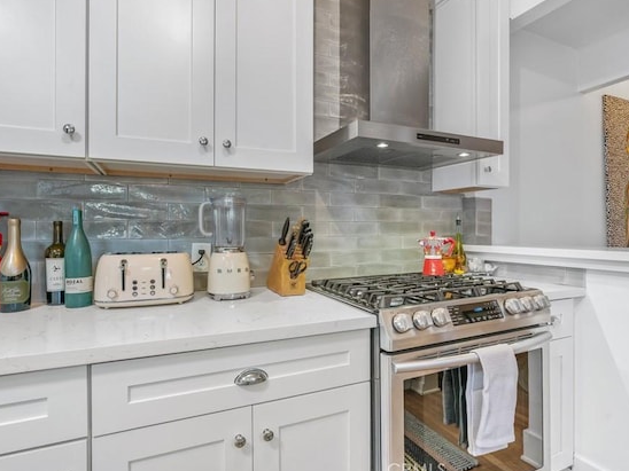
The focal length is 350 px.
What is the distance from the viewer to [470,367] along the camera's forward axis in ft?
4.27

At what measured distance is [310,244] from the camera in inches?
61.0

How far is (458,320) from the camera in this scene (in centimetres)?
128

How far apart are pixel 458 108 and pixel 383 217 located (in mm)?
729

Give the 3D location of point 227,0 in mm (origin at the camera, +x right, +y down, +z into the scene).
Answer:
(-328, -888, 1301)

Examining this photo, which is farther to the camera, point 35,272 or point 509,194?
point 509,194

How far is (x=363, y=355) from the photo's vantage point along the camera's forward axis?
118 centimetres

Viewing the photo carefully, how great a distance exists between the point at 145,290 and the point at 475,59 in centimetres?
201

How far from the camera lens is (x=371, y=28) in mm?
1678

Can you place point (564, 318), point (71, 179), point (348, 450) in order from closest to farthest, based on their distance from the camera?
point (348, 450)
point (71, 179)
point (564, 318)

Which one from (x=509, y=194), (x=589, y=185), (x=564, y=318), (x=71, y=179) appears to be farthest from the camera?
(x=589, y=185)

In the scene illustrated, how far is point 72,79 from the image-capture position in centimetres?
111

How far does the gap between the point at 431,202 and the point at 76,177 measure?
1.87 metres

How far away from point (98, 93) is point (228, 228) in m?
0.70

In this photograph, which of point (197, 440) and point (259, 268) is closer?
point (197, 440)

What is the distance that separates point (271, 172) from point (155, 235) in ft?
1.93

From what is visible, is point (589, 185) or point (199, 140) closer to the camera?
point (199, 140)

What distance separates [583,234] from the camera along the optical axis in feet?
9.09

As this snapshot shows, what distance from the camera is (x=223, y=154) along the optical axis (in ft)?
4.31

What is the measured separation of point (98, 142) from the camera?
1.15 metres

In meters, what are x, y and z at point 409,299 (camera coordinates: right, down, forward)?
(0.35, 0.24, 1.30)

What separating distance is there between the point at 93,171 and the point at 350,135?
1.04 meters

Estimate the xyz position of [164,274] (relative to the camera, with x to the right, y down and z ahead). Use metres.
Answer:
(-0.56, 0.15, 1.29)
